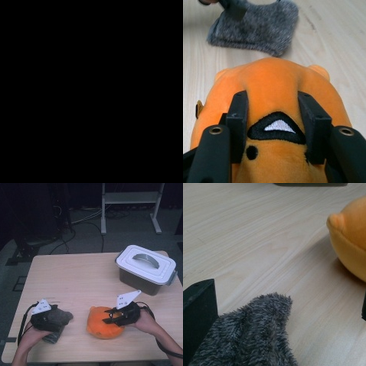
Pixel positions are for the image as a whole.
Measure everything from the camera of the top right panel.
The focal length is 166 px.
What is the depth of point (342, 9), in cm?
34.8
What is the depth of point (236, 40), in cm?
27.4
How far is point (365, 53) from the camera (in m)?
0.26
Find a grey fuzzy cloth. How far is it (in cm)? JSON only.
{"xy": [261, 26], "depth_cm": 26.1}
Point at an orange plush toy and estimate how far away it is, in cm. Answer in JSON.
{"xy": [276, 95], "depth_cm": 8.6}
